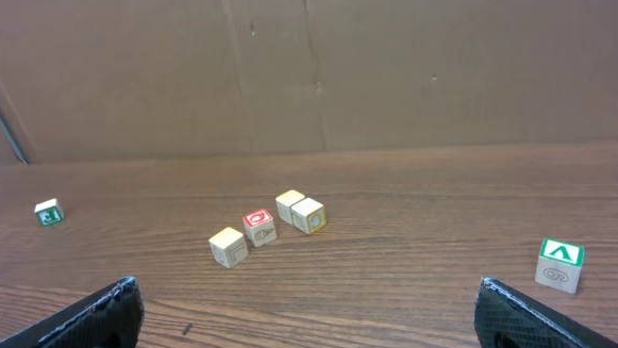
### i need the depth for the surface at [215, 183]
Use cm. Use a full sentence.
The distance between the lens and the surface at [215, 183] is 60.2 centimetres.

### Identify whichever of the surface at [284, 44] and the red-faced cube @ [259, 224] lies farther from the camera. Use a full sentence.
Depth comparison of the surface at [284, 44] and the red-faced cube @ [259, 224]: the farther is the surface at [284, 44].

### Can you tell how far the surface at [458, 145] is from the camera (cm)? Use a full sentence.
Measured from the camera, the surface at [458, 145] is 58.8 centimetres away.

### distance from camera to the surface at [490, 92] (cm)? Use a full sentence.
Looking through the camera, the surface at [490, 92] is about 53.9 centimetres away.

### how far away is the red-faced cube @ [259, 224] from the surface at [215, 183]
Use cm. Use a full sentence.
From the surface at [215, 183] to the red-faced cube @ [259, 224] it is 21.8 centimetres.

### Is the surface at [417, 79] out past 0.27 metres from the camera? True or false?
true

